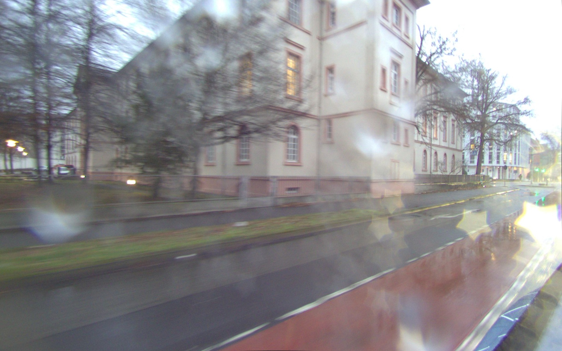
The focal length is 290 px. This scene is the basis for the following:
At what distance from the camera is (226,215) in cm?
929

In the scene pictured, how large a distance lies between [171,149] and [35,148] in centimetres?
913

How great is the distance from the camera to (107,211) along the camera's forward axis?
7.87 m

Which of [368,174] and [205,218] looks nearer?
[205,218]

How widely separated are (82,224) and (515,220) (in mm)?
13099

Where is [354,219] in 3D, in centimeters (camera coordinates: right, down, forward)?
(246, 144, 925)

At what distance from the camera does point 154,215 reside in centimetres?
864

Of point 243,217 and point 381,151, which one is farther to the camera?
point 381,151

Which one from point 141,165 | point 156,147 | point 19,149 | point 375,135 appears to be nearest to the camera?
point 141,165

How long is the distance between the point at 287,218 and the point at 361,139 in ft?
31.3

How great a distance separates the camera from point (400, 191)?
1840 cm

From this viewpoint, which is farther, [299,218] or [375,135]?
[375,135]

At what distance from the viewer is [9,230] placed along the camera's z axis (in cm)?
658

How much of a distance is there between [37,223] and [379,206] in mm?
11434

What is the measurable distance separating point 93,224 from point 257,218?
4358 millimetres

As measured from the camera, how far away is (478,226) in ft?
28.2

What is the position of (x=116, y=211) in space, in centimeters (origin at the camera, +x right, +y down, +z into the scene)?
(-444, 104, 802)

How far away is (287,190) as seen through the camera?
16618 millimetres

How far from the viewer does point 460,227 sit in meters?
8.33

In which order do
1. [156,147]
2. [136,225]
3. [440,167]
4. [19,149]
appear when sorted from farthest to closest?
[440,167] → [19,149] → [156,147] → [136,225]

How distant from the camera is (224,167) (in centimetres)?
1877

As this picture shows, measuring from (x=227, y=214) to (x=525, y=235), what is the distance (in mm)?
8130

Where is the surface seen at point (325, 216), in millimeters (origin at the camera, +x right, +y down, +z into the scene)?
(1534, 1351, 9207)
